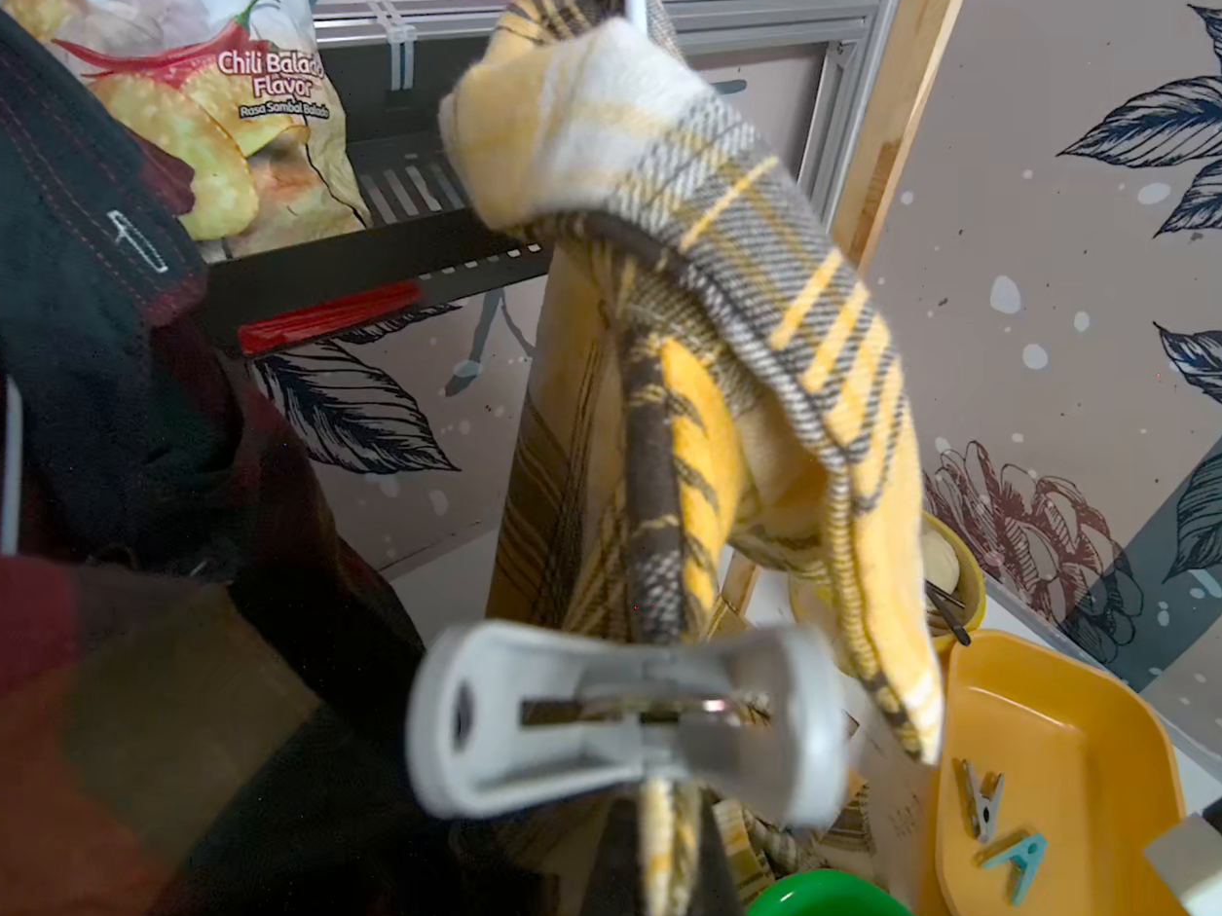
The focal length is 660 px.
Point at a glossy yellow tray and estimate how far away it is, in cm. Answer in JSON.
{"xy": [1046, 720], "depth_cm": 56.4}
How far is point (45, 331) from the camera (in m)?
0.169
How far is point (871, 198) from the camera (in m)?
0.327
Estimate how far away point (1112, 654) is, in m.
0.670
